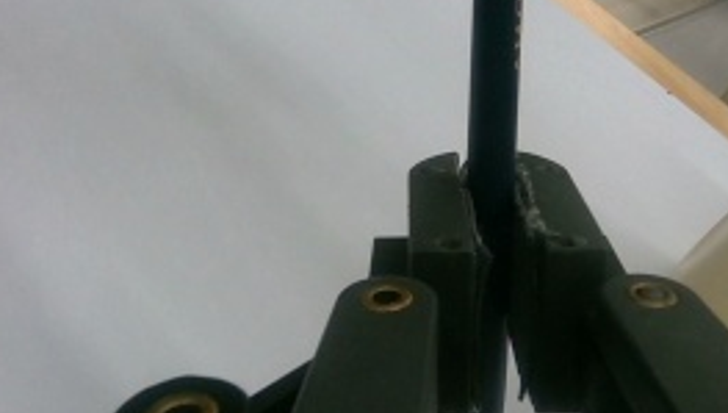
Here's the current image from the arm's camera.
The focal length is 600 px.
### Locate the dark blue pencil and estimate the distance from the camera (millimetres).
(494,101), 88 mm

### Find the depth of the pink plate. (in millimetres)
This photo doesn't show any pink plate.

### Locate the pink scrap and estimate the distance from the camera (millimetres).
This image doesn't seem to have a pink scrap in it.

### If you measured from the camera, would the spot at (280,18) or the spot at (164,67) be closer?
The spot at (164,67).

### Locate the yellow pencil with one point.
The camera can't see the yellow pencil from here.

